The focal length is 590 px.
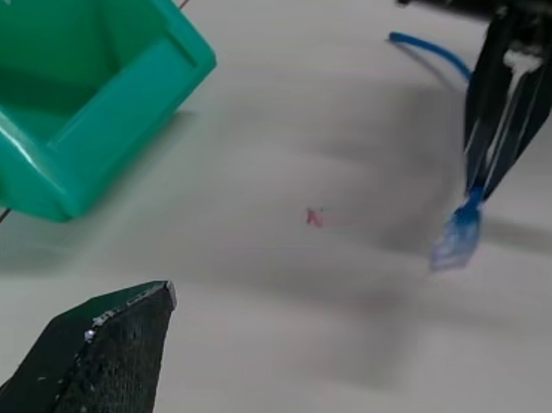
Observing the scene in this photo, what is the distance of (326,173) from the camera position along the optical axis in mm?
269

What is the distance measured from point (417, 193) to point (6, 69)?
9.16 inches

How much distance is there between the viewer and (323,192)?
260 mm

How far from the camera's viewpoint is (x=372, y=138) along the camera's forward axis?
0.28 metres

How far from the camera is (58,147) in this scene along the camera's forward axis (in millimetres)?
227

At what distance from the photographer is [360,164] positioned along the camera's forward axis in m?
0.27

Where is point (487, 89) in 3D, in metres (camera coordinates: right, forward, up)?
(0.080, 0.222, 0.045)

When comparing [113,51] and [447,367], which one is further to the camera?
[113,51]

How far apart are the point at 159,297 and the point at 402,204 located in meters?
0.17

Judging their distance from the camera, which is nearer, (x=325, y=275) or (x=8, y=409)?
(x=8, y=409)

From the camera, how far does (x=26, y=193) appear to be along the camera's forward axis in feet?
0.78

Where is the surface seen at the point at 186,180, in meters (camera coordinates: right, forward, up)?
(-0.040, 0.275, 0.011)

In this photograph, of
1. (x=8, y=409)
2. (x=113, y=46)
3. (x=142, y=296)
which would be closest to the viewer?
(x=8, y=409)

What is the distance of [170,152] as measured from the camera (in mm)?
290

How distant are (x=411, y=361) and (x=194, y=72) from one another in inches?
6.55

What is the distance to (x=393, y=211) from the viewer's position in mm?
249

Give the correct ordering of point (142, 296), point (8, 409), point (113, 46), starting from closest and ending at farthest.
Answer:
point (8, 409)
point (142, 296)
point (113, 46)

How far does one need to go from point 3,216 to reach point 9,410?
21.9cm

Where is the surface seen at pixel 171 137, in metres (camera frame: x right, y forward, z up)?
(-0.051, 0.298, 0.034)

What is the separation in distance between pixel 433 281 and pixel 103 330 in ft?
0.56

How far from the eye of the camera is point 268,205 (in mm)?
257

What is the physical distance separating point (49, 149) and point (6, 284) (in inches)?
2.25

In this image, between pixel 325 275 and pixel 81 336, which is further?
pixel 325 275
